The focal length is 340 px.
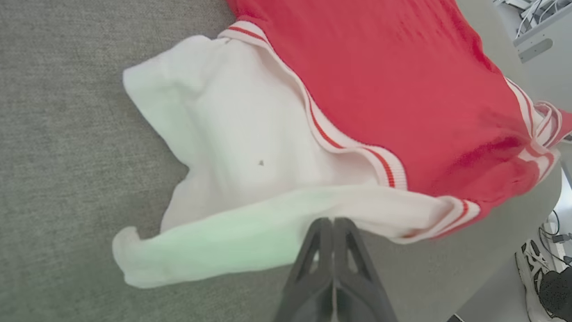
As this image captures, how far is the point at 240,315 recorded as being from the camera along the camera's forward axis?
17.6 centimetres

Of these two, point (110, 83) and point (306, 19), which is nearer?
point (110, 83)

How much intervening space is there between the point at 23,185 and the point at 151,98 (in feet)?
0.201

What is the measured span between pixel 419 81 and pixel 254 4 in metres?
0.153

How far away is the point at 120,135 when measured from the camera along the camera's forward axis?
0.550 feet

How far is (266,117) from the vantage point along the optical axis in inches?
7.19

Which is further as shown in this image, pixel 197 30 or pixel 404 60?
pixel 404 60

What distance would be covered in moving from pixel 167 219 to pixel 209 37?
10.5 centimetres

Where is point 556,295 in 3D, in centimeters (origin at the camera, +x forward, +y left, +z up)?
(79.1, -71.0, -35.8)

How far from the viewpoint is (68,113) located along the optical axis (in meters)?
0.160

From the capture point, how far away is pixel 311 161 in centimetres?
17.7

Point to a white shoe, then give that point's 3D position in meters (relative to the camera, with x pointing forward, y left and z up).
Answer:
(531, 279), at (0.870, -0.695, -0.338)

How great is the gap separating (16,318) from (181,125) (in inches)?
3.88

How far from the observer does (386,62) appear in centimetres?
27.5

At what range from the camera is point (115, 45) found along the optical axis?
17.9cm

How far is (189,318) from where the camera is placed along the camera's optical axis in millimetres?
164

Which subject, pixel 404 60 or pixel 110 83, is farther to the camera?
pixel 404 60

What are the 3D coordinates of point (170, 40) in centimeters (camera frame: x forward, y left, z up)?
(19.3, 6.0, 6.3)
